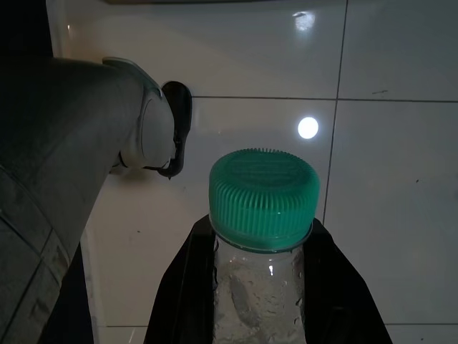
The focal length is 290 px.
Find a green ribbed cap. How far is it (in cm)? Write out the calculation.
Pixel: (262, 193)
Opposite edges: (209, 199), (317, 199)
Size in the image = 317 - 209 = 108 px
Actual size ≈ 2.7 cm
Depth = focal length × actual size / size in the image = 290 × 2.7 / 108 = 7.2 cm
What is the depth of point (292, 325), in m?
0.082
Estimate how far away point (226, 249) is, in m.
0.073
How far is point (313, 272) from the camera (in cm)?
7.6
